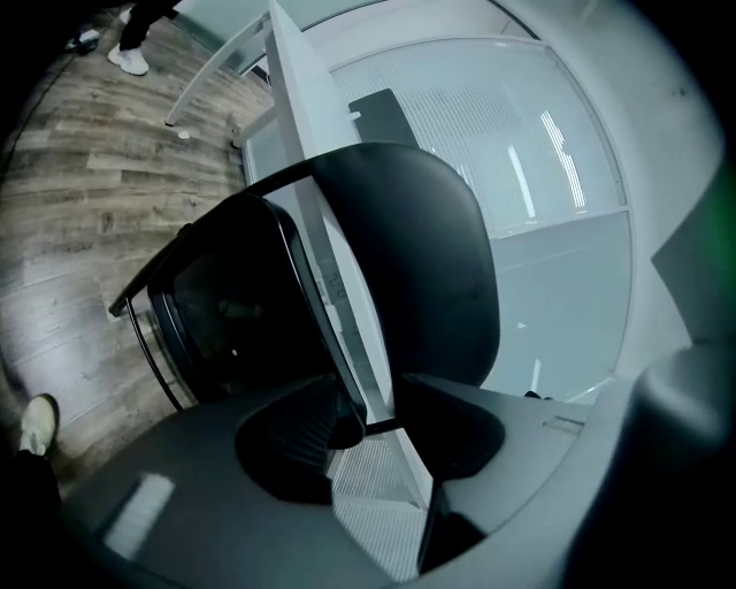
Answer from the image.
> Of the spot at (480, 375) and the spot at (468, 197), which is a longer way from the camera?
the spot at (480, 375)
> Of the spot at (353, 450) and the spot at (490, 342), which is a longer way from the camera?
the spot at (353, 450)
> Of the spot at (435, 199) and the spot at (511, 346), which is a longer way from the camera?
the spot at (511, 346)
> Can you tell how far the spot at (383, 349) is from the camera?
26.3cm
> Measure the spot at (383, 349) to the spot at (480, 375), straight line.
16.4cm
